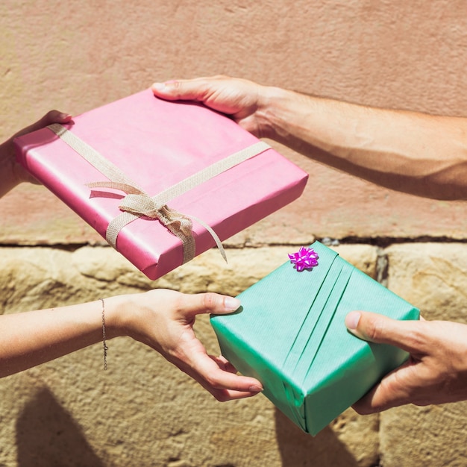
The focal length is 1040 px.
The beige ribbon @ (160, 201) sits 102.4 centimeters from the camera.
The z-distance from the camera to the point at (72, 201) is 103.3 centimeters.
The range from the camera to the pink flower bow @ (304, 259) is 102.7 centimeters.
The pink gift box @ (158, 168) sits 105.9 centimeters from the camera.
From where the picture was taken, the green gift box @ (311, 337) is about 96.9 centimeters away.
